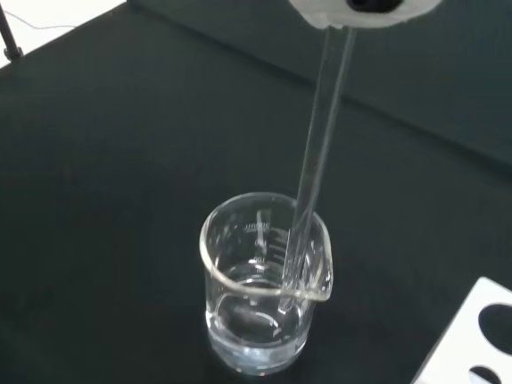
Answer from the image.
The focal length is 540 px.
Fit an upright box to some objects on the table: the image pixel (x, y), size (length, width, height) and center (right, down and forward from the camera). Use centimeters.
1. glass beaker: [258, 326], [6.4, 6.4, 9.6], [0.2, 5.8, 31.3] cm

